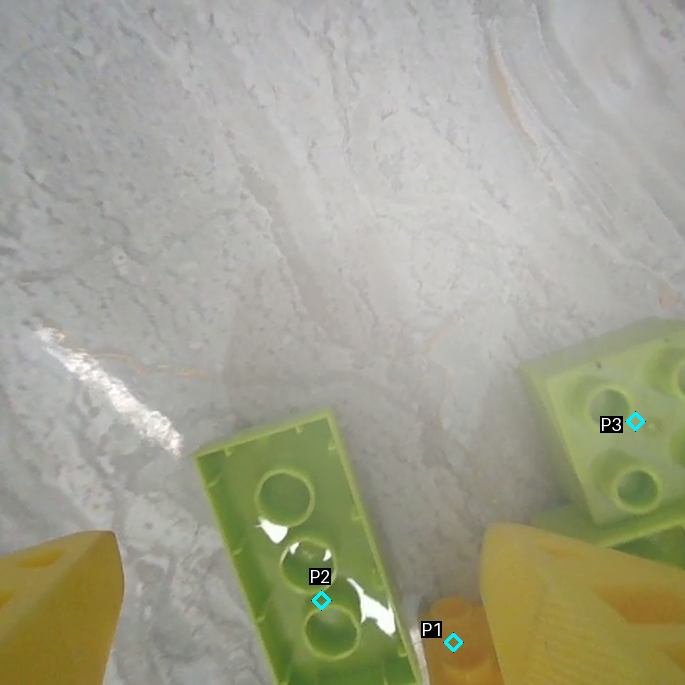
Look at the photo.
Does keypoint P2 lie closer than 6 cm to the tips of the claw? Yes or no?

yes

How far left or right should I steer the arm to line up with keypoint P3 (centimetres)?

6.4 cm to the right

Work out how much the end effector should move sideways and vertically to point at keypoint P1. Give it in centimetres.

3.2 cm to the right, 3.4 cm down

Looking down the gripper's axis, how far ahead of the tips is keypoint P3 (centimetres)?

around 1.9 cm

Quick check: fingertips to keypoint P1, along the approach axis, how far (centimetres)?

around 0.8 cm

